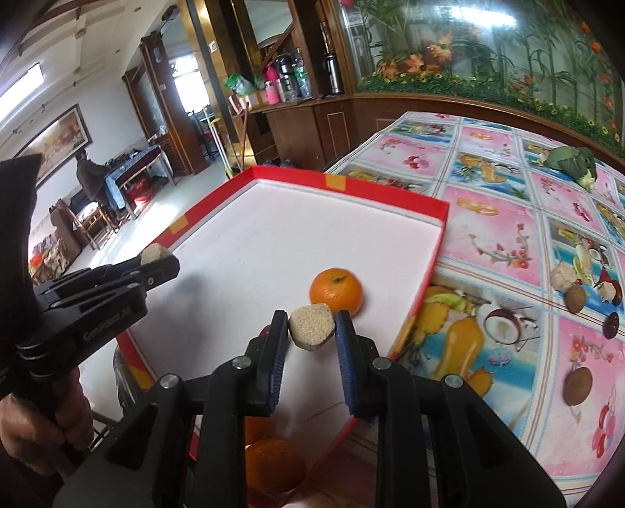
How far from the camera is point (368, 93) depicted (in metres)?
1.12

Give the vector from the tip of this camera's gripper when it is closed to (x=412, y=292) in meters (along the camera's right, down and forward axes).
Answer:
(0.074, -0.011, 0.035)

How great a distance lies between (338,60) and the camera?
1.06m

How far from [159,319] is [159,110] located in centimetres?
411.2

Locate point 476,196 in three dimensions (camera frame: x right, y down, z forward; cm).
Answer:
(20.2, -7.5, 23.4)

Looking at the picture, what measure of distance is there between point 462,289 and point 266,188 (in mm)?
260

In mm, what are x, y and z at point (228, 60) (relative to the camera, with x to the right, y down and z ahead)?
(-653, -1589, 1363)

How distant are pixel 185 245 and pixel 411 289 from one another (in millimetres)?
242

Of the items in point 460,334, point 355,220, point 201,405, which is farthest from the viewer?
point 355,220

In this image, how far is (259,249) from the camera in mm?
225

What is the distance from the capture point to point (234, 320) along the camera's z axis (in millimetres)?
173

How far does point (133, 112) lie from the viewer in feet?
9.88

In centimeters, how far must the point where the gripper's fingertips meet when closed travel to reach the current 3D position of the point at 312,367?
3.3

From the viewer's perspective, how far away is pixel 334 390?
4.99 inches

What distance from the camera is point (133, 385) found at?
0.471 ft

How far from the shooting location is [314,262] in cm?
20.1

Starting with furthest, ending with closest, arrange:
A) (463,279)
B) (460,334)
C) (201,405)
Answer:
(463,279), (460,334), (201,405)

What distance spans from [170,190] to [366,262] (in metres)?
3.65

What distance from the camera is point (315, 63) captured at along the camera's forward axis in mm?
1140

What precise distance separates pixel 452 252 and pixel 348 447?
174mm

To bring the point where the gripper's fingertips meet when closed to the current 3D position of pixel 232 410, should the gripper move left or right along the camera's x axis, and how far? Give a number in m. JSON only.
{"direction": "left", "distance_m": 0.022}

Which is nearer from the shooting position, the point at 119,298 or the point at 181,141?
the point at 119,298

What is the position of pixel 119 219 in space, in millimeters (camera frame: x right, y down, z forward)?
(-2729, -560, 2625)

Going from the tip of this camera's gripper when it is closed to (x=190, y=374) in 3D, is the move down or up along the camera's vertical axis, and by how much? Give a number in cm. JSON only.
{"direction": "down", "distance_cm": 4.8}

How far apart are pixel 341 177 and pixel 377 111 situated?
1.22 meters

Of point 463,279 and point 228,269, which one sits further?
point 228,269
